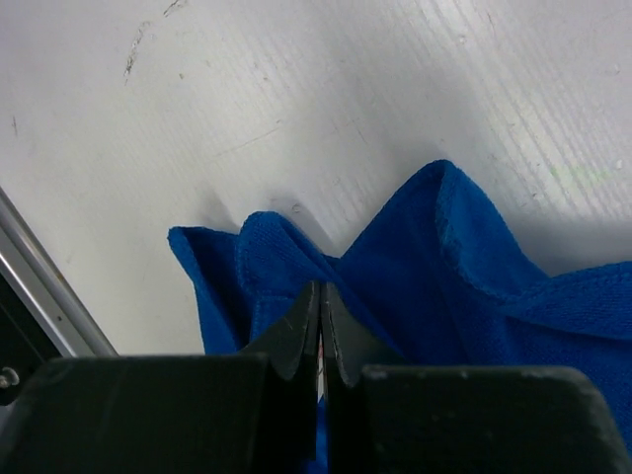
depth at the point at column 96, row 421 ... 1.2 in
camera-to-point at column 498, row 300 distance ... 4.8 in
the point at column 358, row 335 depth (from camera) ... 3.6 in
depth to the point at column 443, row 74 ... 5.2 in
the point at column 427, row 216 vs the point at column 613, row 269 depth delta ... 1.2 in
